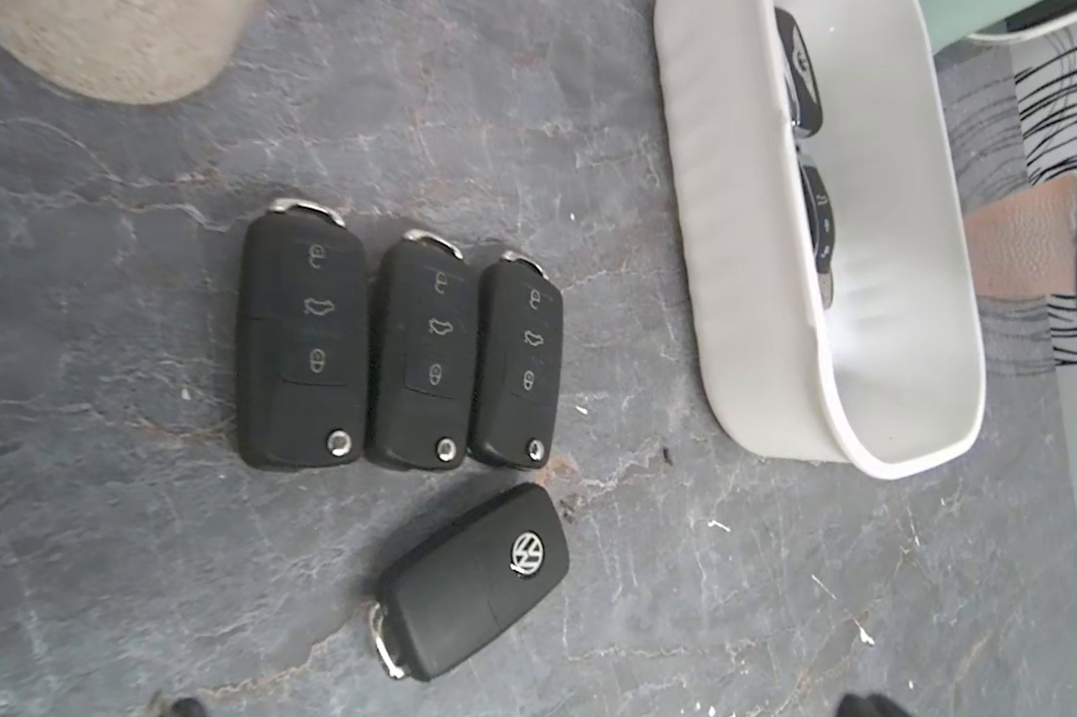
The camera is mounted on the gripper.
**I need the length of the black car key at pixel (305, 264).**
Approx. 7.0 cm.

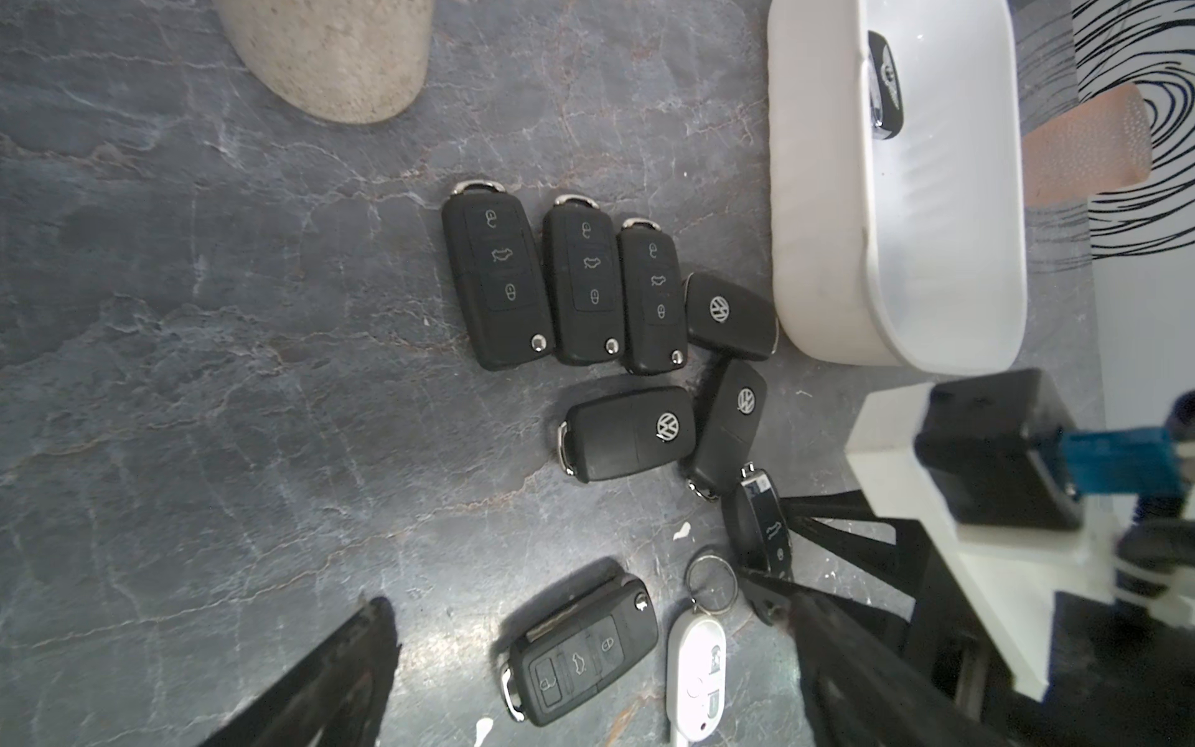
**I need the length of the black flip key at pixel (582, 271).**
Approx. 7.0 cm.

